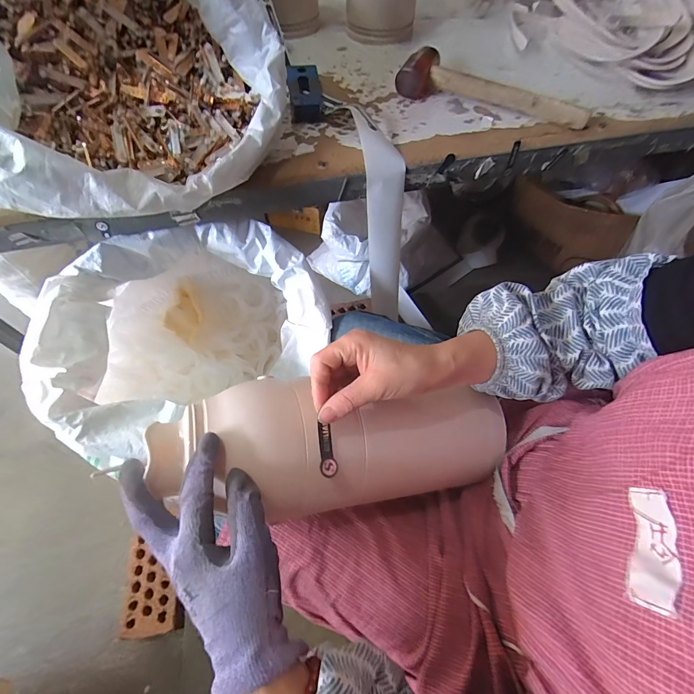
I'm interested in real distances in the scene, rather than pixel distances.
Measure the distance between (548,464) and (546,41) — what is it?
84.0cm

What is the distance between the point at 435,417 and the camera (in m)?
0.340

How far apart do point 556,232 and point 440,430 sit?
1.085m

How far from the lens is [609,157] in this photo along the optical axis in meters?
0.581

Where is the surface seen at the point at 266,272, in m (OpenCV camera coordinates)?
(-0.131, -0.121, 0.566)

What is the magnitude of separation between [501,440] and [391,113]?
50.9 centimetres

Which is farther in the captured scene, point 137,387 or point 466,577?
point 137,387

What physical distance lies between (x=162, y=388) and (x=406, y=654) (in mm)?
445

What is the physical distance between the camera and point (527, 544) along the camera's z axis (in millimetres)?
298

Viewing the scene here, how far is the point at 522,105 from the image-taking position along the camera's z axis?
21.10 inches

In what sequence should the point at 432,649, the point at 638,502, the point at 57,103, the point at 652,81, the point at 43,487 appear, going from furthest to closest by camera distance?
the point at 43,487 → the point at 652,81 → the point at 57,103 → the point at 432,649 → the point at 638,502

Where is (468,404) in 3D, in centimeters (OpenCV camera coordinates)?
(12.6, 5.9, 36.0)

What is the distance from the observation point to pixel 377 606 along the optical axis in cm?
33.3

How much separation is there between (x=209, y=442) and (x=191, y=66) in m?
0.521

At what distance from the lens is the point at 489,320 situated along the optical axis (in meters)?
0.328

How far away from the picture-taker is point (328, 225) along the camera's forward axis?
42.30 inches

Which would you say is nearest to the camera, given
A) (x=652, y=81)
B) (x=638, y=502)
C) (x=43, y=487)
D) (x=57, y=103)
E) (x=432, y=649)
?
(x=638, y=502)

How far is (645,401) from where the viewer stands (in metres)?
0.229

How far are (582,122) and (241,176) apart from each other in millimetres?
515

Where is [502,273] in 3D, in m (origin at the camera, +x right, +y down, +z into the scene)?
(0.582, -0.274, 1.305)

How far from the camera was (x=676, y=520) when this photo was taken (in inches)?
7.37

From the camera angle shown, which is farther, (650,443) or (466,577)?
(466,577)

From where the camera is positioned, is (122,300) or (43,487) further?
(43,487)
